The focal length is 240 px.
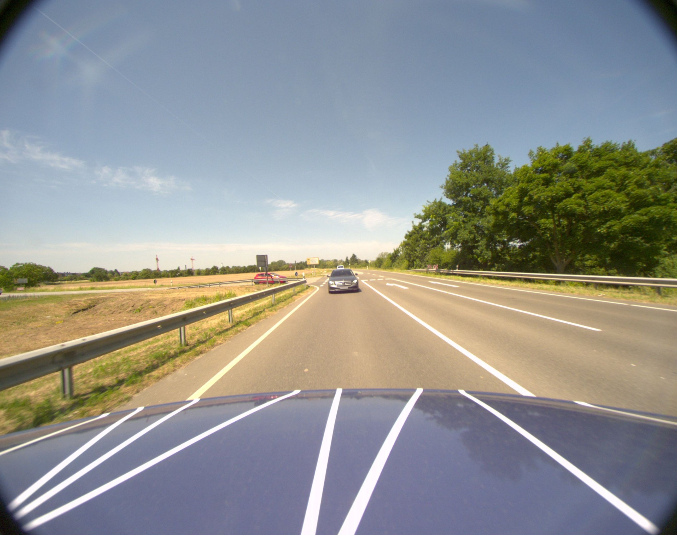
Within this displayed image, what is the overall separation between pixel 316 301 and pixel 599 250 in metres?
14.8

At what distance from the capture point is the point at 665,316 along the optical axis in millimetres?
6528

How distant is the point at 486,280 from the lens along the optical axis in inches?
715

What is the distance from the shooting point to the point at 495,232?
20.0 m

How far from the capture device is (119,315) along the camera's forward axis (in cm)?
2149

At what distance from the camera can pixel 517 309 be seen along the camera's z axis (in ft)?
26.8

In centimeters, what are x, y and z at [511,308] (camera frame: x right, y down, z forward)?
(596, 134, 826)

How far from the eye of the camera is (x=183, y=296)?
24397 millimetres

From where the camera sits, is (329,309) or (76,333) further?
(76,333)

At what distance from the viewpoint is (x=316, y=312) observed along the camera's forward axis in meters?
9.18

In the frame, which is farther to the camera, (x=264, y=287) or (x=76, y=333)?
(x=264, y=287)

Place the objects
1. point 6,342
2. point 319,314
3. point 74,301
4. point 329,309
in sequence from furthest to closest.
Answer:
point 74,301 > point 6,342 > point 329,309 > point 319,314

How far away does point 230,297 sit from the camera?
20631 mm

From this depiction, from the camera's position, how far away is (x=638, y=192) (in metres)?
10.7

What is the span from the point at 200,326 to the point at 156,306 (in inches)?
874

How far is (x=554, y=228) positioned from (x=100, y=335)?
3030cm

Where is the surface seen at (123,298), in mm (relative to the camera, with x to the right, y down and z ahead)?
(-22980, 3017, 25211)

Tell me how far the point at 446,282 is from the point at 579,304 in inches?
419

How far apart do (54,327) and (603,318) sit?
32.7 m

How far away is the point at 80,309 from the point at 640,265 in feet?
141

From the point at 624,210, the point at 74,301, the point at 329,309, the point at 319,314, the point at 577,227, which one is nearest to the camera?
the point at 319,314

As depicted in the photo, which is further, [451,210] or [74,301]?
[74,301]

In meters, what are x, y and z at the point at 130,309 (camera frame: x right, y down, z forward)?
(-19.69, 3.65, 22.34)
